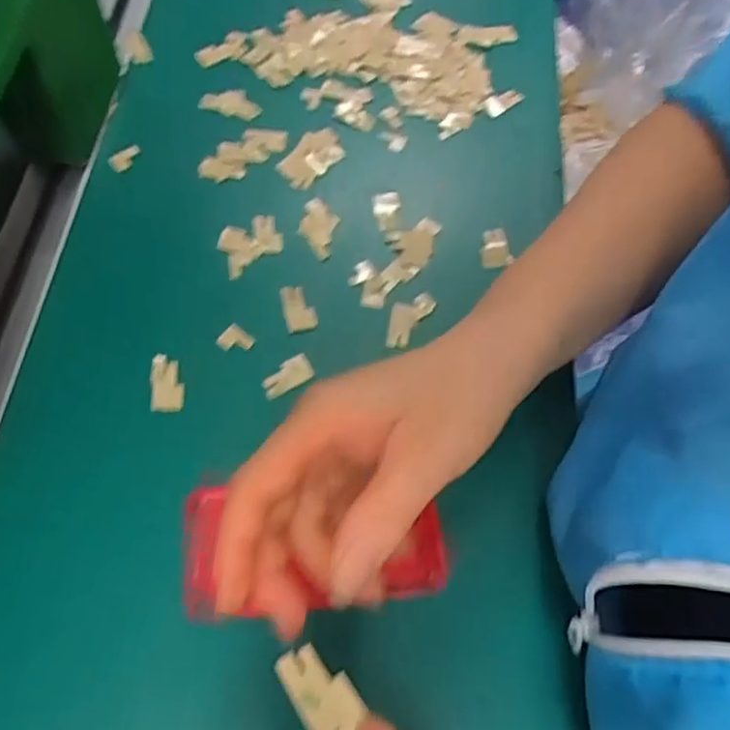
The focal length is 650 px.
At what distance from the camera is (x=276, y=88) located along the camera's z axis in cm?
45.7

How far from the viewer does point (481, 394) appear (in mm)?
242

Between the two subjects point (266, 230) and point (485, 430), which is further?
point (266, 230)

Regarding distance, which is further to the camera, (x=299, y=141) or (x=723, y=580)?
(x=299, y=141)

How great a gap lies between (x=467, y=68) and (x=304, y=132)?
128 mm

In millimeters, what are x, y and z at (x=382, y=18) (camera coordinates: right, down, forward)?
(12, -258, 493)

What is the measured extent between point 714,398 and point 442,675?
17.8 centimetres

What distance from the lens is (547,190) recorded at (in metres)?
0.428

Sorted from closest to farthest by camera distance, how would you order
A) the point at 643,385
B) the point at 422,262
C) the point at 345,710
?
1. the point at 345,710
2. the point at 643,385
3. the point at 422,262

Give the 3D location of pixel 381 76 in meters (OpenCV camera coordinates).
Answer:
(0.011, -0.202, 0.464)

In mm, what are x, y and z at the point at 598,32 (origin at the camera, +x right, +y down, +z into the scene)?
(273, -392, 798)

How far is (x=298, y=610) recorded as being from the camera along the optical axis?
0.231m

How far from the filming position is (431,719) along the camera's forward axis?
307 mm

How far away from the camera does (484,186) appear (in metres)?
0.429

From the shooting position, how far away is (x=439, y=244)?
40.4 cm

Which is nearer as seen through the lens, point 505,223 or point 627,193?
point 627,193

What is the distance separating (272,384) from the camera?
356 mm

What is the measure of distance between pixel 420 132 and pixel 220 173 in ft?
0.443

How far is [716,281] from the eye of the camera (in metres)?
0.255

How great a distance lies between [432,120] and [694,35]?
449 millimetres

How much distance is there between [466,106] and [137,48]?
24.3 centimetres

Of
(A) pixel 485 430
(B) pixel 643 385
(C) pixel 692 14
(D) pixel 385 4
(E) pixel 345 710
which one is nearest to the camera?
(E) pixel 345 710

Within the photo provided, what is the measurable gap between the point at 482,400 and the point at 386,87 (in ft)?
0.990
